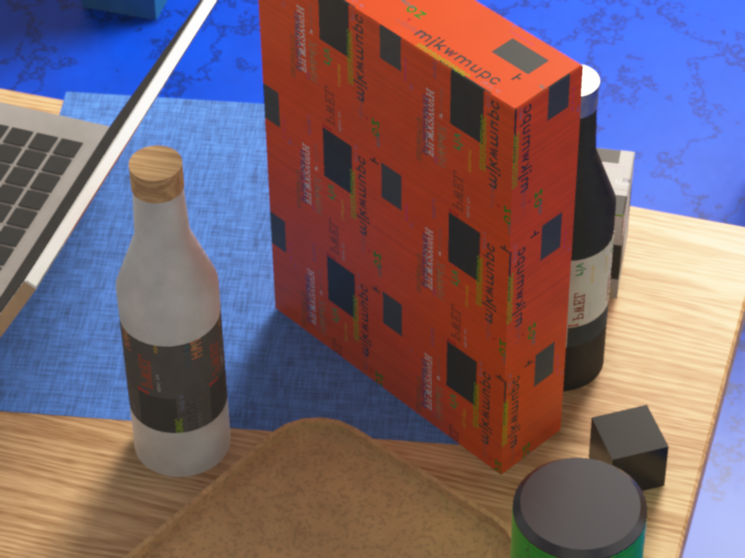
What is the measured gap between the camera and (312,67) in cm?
142.7

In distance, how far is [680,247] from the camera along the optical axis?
1.649 metres

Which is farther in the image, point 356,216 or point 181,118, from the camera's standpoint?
point 181,118

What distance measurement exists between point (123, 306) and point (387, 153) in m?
0.177

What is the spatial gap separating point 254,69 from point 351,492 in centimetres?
156.7

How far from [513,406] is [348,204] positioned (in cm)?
15.7

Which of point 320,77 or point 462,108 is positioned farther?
point 320,77

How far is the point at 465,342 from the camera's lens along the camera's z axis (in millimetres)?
1456

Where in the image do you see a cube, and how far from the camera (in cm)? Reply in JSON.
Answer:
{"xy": [631, 445], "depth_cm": 147.3}

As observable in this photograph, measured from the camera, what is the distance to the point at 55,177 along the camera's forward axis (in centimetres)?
168.7

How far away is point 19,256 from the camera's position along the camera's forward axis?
5.355 ft

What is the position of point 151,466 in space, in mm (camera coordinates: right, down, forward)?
(-136, 115, 1508)

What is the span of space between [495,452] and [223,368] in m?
0.174

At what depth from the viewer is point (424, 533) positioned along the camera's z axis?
1.468 m

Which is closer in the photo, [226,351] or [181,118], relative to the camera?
[226,351]

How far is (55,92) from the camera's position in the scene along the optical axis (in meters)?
2.977

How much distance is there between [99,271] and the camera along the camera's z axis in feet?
5.374

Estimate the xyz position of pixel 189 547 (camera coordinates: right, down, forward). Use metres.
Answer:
(-0.109, 0.160, 1.462)
